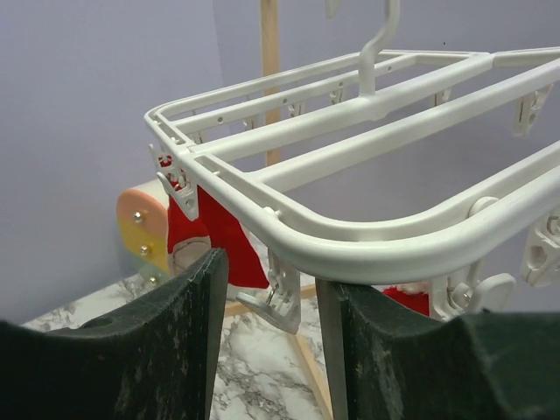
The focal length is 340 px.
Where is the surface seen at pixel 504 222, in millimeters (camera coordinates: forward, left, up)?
(116, -76, -3)

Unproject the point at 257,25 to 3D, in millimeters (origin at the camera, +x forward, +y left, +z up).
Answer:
(710, 52, 389)

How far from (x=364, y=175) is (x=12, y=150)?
65.4cm

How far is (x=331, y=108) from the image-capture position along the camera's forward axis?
270mm

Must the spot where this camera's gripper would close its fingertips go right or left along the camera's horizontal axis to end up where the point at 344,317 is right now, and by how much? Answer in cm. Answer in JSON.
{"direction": "right", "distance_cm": 1.9}

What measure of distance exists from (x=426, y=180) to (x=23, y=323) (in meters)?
0.862

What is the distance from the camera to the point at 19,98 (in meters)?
0.609

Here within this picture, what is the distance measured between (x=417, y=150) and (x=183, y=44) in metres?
0.568

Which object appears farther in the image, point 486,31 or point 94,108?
point 94,108

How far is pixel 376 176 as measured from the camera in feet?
2.034

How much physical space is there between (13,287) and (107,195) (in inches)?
10.25

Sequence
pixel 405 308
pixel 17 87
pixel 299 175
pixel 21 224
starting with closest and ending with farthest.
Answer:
1. pixel 405 308
2. pixel 299 175
3. pixel 17 87
4. pixel 21 224

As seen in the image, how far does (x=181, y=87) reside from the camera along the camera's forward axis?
0.799 m

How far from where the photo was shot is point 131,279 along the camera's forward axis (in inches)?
31.80

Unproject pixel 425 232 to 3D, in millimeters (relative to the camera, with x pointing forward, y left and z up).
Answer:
(115, -48, -7)

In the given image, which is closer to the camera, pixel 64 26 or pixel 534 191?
pixel 534 191

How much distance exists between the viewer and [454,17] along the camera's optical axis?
0.435 meters

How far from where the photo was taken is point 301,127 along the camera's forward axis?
0.253 meters

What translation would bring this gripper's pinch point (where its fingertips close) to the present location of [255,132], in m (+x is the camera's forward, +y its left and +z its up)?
(0.098, 0.014, 0.077)

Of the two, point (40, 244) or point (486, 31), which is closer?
point (486, 31)

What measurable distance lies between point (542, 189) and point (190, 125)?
0.254 meters

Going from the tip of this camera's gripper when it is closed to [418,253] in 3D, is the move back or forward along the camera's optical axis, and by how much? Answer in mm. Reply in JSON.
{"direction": "back", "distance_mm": 45}

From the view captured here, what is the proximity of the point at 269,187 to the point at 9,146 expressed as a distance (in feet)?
2.237

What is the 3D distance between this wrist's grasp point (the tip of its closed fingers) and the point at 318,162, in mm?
57

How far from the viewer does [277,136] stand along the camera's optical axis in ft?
0.806

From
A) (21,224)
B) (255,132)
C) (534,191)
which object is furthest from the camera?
(21,224)

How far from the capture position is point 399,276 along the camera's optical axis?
0.343ft
